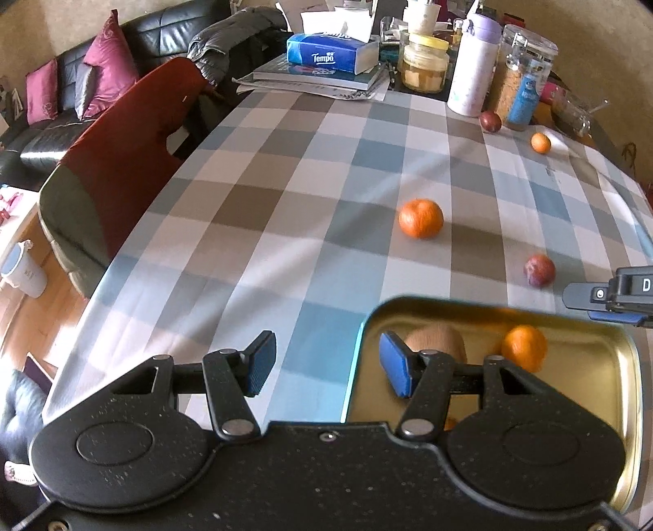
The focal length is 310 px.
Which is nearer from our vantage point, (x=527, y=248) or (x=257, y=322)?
(x=257, y=322)

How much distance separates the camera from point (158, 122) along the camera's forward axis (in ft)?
1.319

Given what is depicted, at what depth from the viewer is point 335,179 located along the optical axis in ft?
1.141

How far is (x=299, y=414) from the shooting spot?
8.24 inches

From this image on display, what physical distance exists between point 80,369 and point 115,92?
6.306 ft

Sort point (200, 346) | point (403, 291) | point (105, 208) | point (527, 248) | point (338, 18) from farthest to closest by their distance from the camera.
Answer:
point (338, 18) > point (105, 208) > point (527, 248) > point (403, 291) > point (200, 346)

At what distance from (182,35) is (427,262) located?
1796 mm

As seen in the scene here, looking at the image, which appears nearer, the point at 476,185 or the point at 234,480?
the point at 234,480

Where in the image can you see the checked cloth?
(265,229)

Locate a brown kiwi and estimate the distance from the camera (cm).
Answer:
(439,341), 19.6 cm

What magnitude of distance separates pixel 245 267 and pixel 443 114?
0.418 meters

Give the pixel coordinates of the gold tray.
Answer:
(629,368)

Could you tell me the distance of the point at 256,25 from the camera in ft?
2.216

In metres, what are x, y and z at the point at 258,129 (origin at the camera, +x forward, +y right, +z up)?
(0.414, -0.105, 0.204)

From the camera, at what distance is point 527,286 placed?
268mm

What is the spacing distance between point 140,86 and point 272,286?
43.8 centimetres

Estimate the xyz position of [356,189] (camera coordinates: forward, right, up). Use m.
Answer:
(0.338, 0.032, 0.087)

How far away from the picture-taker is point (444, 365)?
89 millimetres

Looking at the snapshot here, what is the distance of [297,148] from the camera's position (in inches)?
15.08

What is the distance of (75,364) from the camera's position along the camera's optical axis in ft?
0.710
